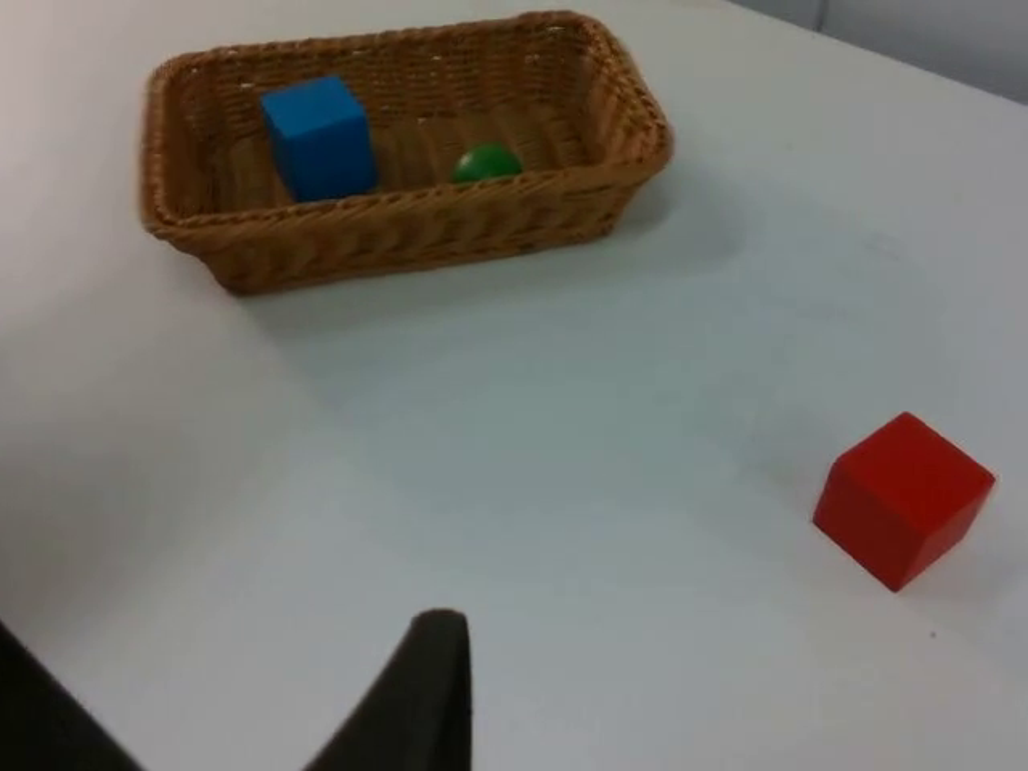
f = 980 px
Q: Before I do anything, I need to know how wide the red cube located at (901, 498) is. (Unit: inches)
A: Something like 2.5 inches.
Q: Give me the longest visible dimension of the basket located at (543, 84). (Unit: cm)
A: Estimated 29.3 centimetres.
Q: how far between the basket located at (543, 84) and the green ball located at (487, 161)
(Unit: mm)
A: 135 millimetres
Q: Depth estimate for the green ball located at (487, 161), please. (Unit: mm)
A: It's about 565 millimetres away.
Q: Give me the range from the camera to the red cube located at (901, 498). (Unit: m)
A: Approximately 0.411 metres.
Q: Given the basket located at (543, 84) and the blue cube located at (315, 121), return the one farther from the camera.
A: The basket is further away.
